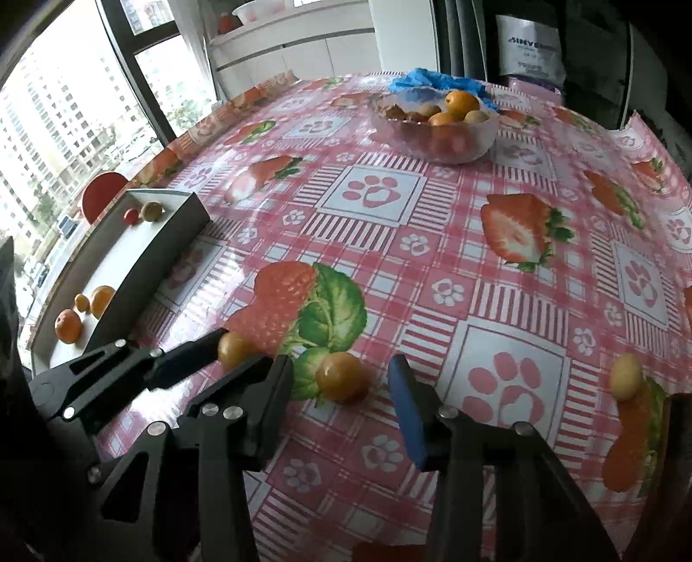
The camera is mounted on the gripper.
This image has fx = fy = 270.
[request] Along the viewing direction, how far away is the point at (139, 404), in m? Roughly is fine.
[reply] 0.14 m
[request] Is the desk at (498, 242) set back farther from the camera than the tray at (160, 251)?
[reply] no
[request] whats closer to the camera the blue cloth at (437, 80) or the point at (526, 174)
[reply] the point at (526, 174)
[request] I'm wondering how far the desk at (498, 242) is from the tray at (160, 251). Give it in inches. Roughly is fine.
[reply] 10 in
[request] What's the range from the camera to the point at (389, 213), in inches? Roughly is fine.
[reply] 7 in
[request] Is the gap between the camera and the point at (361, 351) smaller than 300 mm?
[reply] yes
